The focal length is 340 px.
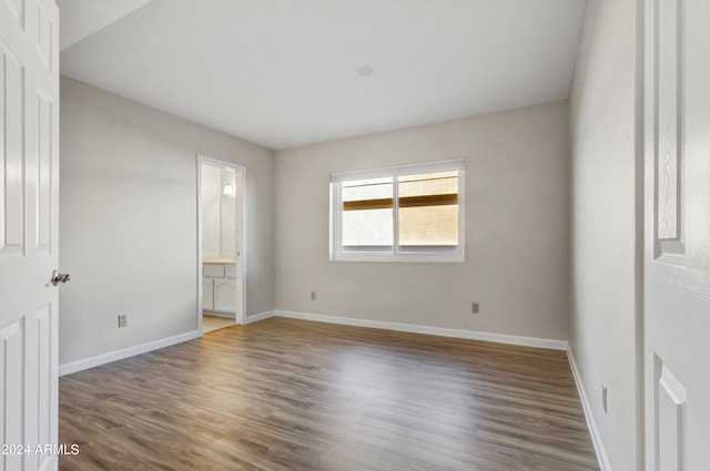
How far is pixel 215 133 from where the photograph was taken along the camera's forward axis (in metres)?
4.28

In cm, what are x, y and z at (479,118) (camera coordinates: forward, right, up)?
(385, 142, 134)

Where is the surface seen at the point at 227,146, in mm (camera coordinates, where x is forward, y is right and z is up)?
(4453, -1671, 1168)

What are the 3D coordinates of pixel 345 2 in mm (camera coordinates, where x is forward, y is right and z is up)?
(2039, -57, 1403)

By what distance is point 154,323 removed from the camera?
3.56m

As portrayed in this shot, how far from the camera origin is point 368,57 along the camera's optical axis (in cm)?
262

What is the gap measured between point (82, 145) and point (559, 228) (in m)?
4.59

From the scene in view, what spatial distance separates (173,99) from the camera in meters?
3.37

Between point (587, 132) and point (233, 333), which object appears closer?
point (587, 132)

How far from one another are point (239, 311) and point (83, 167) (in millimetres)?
2494

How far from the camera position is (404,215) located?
4375mm

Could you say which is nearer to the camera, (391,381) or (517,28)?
(517,28)

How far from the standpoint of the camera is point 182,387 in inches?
103

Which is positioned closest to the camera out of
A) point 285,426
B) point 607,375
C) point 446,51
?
point 607,375

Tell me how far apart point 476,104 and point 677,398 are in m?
3.41

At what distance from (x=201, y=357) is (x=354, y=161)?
2978 mm

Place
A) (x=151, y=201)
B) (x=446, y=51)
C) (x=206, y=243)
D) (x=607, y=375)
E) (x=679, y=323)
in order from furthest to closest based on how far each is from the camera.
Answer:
(x=206, y=243), (x=151, y=201), (x=446, y=51), (x=607, y=375), (x=679, y=323)

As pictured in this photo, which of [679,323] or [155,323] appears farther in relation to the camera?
[155,323]

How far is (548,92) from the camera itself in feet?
10.6

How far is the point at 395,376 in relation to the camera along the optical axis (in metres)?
2.80

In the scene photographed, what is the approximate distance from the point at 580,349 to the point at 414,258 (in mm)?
2042

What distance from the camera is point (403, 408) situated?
2.25m

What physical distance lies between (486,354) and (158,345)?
3382mm
